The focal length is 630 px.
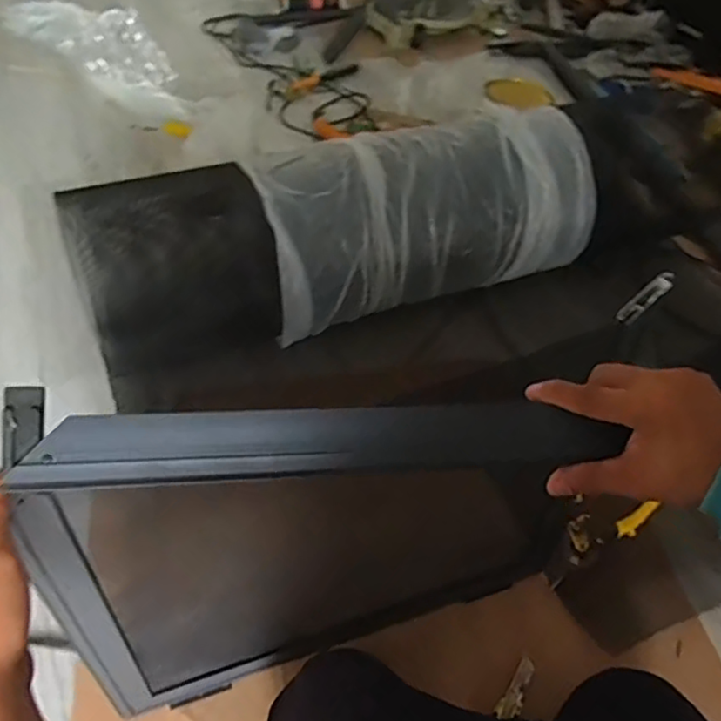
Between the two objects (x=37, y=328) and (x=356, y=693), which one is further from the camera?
(x=37, y=328)

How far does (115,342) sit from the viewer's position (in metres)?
1.080

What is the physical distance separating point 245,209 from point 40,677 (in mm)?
817

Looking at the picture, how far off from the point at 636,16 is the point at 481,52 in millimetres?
628

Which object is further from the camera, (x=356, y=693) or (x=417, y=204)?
(x=417, y=204)

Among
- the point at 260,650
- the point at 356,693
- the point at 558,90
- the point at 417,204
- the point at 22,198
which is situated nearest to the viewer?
the point at 356,693

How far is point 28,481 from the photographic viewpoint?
1.200 ft

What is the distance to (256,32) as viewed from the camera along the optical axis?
201.8cm

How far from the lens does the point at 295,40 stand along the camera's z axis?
2061 millimetres

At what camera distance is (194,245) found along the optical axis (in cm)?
120.9

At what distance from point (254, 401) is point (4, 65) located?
1457 millimetres

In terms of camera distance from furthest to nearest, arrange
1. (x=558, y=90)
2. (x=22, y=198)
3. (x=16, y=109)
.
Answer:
(x=558, y=90) → (x=16, y=109) → (x=22, y=198)

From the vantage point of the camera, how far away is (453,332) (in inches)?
46.45

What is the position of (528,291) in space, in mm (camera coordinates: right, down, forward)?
(330, -136, 1240)

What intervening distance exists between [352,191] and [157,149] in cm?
83.3

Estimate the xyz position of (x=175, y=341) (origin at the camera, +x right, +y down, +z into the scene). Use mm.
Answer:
(-327, -33, 1116)

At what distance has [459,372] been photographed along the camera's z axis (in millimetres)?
1190

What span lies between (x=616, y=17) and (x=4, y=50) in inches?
82.95

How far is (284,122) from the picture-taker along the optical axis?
68.92 inches

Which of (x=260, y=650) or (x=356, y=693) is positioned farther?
(x=260, y=650)

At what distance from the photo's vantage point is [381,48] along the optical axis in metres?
2.164

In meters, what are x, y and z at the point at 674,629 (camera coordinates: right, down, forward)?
(0.439, 0.375, 0.883)

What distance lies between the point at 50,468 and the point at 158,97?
1597mm
